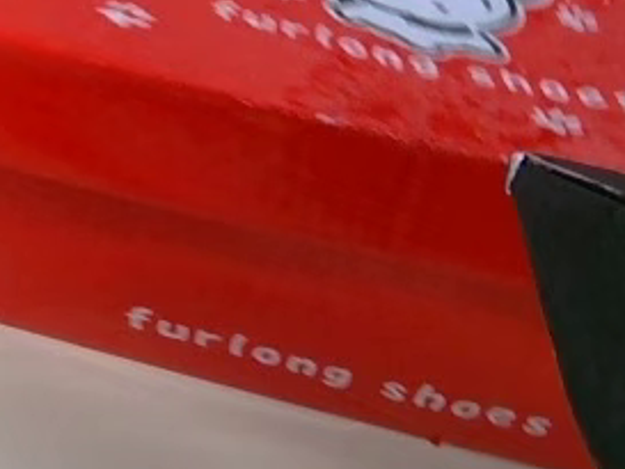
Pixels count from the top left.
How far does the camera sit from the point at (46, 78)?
Maybe 17.0cm.
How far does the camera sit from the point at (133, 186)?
Maybe 18.3cm.
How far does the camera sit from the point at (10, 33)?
Maybe 16.8cm.
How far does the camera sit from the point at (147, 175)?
Maybe 18.1cm.
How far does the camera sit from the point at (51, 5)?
Maybe 17.9cm.
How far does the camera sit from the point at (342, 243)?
Maybe 18.8cm.
